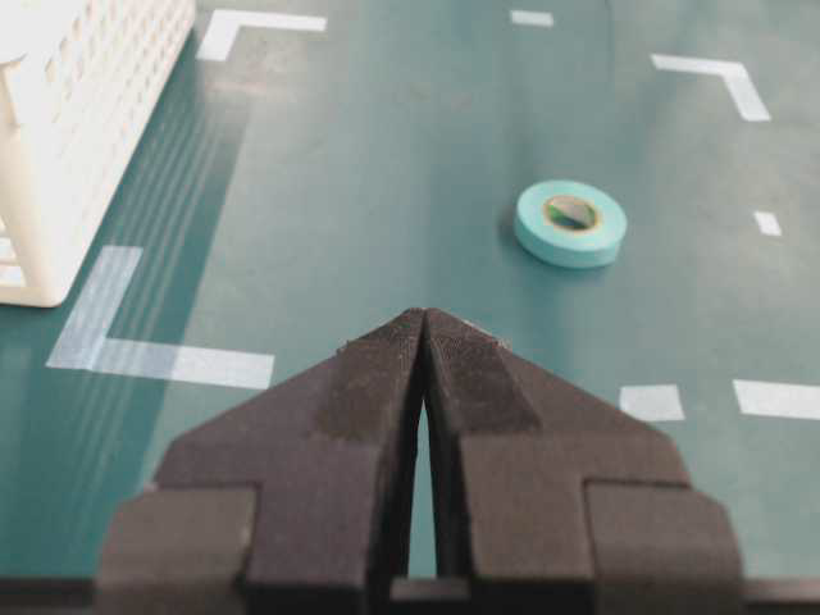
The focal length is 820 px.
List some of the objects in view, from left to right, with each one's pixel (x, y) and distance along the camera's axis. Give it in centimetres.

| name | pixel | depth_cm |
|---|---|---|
| white plastic basket | [81, 81] | 33.1 |
| teal tape roll | [566, 224] | 41.9 |

